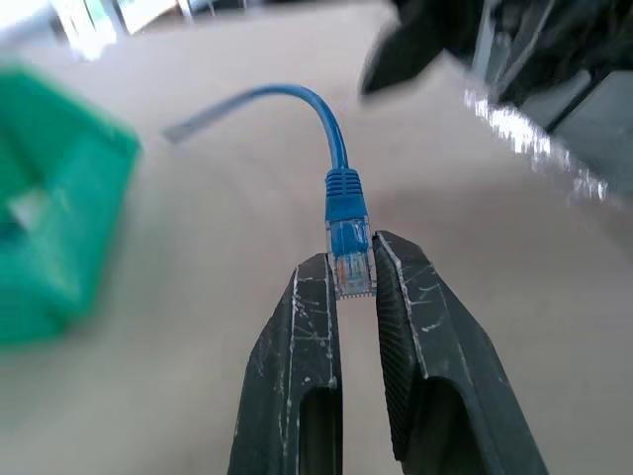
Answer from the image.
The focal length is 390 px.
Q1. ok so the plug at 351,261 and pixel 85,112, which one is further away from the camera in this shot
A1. Pixel 85,112

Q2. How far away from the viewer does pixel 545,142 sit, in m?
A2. 0.219 m

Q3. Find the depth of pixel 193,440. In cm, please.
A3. 11.3 cm

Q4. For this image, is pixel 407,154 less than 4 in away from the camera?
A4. No

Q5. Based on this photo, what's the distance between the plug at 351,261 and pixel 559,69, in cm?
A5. 8.9 cm

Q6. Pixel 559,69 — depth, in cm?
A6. 11.6 cm

